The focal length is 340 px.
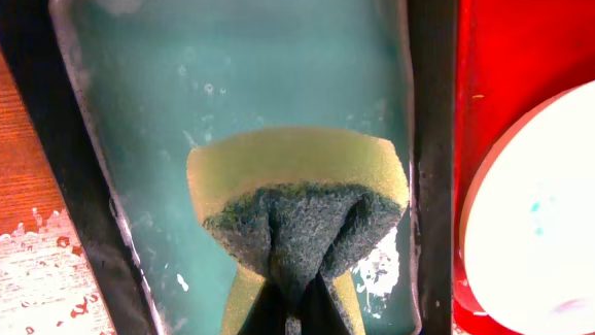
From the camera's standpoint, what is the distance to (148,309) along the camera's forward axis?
0.208 m

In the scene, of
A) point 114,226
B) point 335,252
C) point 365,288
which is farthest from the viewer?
point 365,288

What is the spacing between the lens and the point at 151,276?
0.204 m

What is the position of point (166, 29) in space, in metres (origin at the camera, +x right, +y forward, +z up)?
(-0.065, 0.165, 0.069)

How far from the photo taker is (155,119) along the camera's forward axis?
0.177 meters

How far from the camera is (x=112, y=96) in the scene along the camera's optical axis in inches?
6.74

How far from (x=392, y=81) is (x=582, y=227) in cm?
18.6

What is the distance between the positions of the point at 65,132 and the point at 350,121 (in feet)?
0.474

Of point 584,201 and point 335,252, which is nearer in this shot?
point 335,252

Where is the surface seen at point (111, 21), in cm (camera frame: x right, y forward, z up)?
(-9.0, 16.1, 7.1)

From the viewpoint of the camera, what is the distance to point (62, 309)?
0.209 metres

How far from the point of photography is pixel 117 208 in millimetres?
188

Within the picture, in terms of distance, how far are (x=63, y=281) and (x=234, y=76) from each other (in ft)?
0.539

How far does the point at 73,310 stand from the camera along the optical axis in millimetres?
210

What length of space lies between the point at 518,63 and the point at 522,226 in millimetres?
112

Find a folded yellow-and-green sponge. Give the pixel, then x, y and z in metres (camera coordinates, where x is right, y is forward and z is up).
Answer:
(296, 203), at (0.000, 0.088, -0.009)

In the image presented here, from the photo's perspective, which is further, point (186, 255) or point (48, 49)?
point (186, 255)

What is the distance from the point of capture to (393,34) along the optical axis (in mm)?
177
